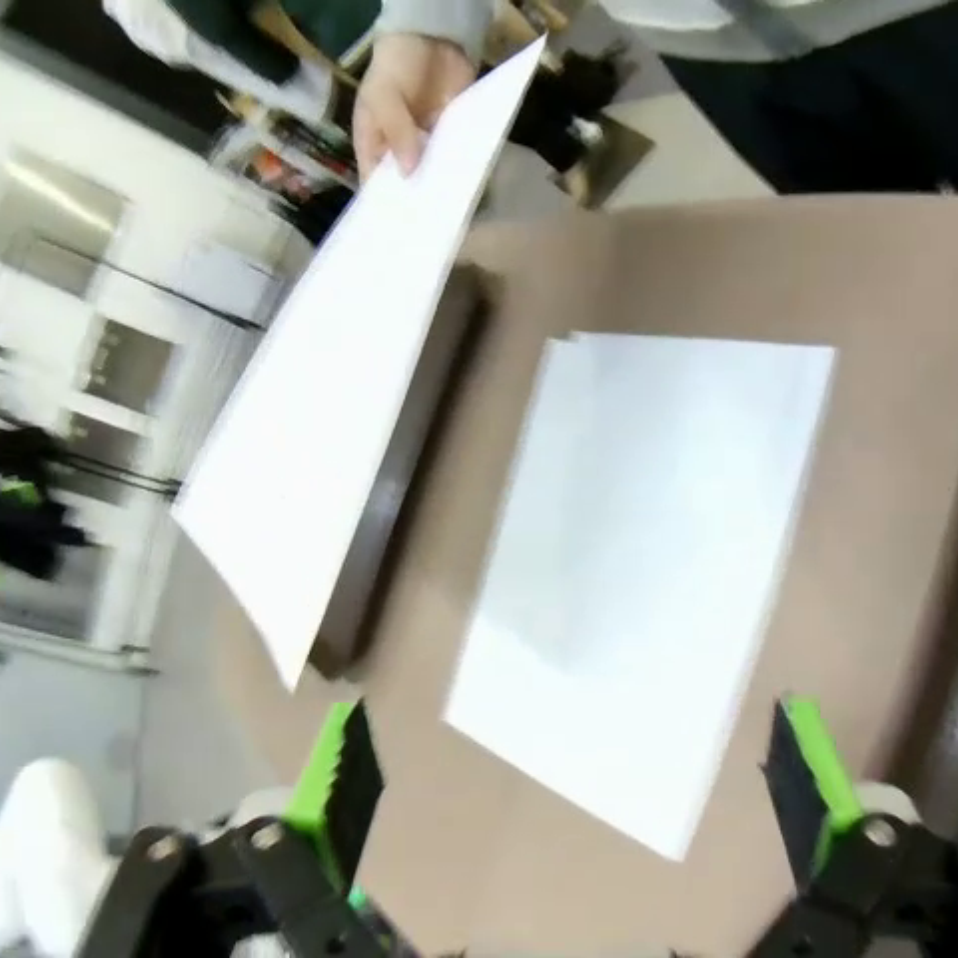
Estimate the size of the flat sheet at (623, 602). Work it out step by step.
Actual size ≈ 29.9 cm
Edge pixels: (568, 799), (698, 341)
Size in the image = √((698 - 568)² + (799 - 341)²) = 476 px
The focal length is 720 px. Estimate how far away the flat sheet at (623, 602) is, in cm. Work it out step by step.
Distance = focal length × actual size / size in the image = 720 × 29.9 / 476 = 45.2 cm
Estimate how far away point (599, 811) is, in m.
0.40
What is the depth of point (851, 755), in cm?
31.2
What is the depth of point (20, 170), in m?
2.82
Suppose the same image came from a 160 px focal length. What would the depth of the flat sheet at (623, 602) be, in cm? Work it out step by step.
Distance = focal length × actual size / size in the image = 160 × 29.9 / 476 = 10.1 cm
